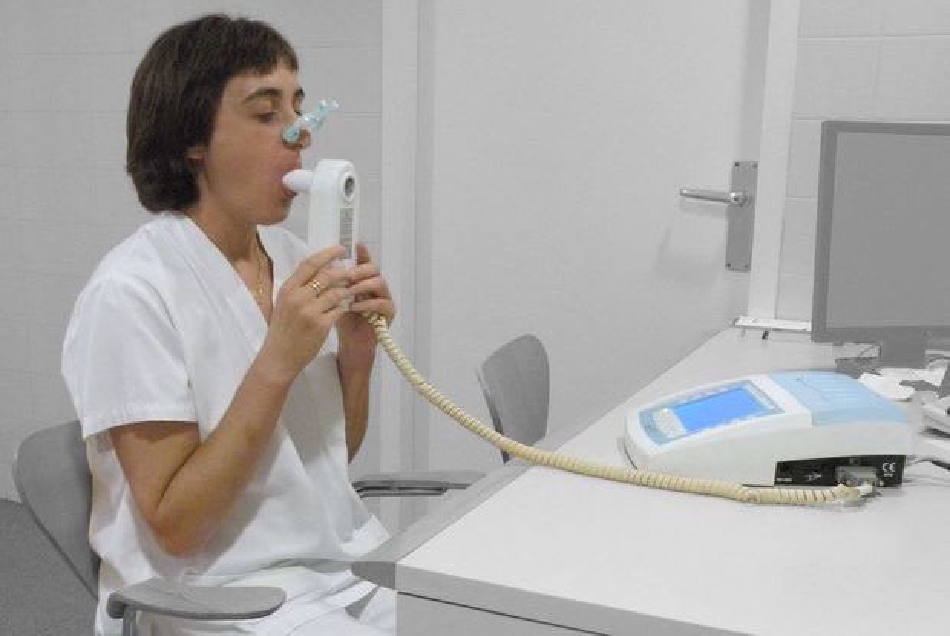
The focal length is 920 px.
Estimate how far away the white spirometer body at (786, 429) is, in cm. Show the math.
Endpoints: (625, 427), (913, 430)
Real size ≈ 32.9 cm
Size in pixels = sqrt((913 - 625)^2 + (430 - 427)^2) = 288 px
Depth = focal length * real size / size in pixels = 920 * 32.9 / 288 = 105.1 cm
